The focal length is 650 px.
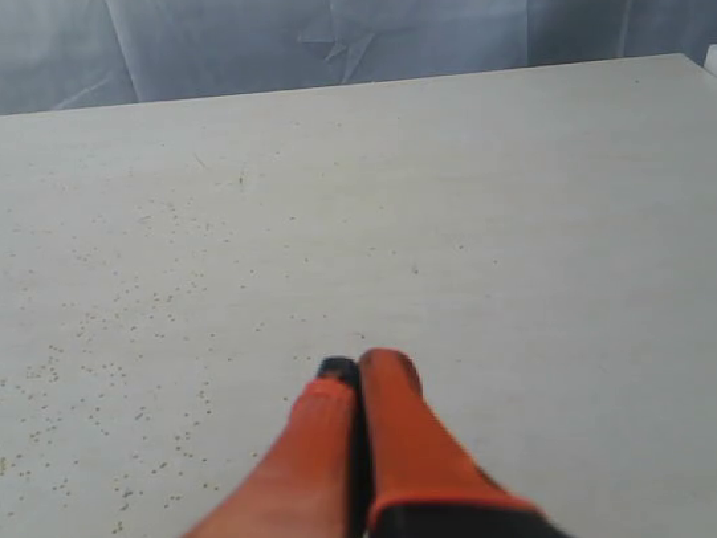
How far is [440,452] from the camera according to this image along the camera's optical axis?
0.277 ft

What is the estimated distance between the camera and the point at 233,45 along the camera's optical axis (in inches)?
29.69

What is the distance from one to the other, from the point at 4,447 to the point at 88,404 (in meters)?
0.042

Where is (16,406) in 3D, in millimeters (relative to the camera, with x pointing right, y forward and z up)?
(-182, 355, -73)

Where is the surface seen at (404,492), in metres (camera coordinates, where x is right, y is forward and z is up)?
(0.005, 0.076, -0.025)

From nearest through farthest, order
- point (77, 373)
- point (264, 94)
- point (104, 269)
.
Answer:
point (77, 373), point (104, 269), point (264, 94)

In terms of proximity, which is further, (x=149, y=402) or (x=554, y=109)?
(x=554, y=109)

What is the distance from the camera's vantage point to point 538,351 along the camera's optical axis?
0.360 m

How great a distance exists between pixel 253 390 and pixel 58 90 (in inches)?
23.61

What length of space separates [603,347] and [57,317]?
1.062 feet

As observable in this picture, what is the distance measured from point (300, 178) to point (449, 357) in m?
0.227

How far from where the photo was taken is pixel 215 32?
2.439 feet

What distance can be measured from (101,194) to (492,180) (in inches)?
12.33

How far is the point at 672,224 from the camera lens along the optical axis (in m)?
0.442

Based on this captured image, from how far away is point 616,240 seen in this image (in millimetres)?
433

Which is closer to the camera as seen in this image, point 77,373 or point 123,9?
point 77,373

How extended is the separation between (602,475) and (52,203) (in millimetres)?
439

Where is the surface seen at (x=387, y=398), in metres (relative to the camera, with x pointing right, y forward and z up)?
(0.004, 0.099, -0.019)

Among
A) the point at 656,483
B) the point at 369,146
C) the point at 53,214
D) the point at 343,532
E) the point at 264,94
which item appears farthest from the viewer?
the point at 264,94

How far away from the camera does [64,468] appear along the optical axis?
0.322 meters

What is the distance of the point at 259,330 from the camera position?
1.273 ft

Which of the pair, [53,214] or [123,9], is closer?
[53,214]

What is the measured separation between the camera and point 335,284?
1.369 feet
